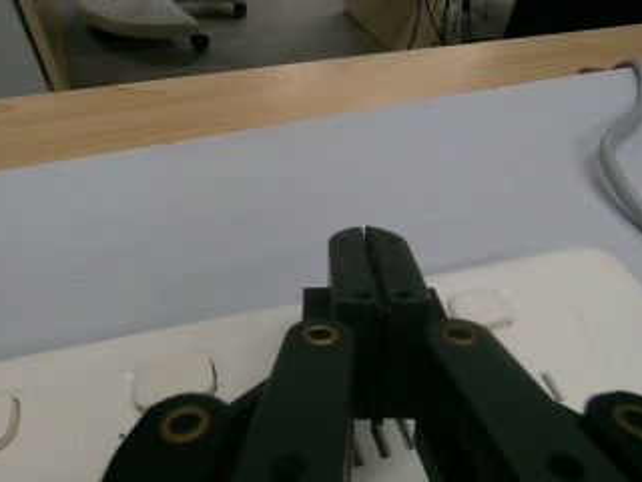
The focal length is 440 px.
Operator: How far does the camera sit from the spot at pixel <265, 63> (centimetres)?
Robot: 158.7 cm
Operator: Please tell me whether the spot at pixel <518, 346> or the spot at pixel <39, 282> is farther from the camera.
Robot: the spot at pixel <39, 282>
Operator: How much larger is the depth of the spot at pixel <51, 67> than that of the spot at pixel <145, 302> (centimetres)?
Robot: 97.5 cm
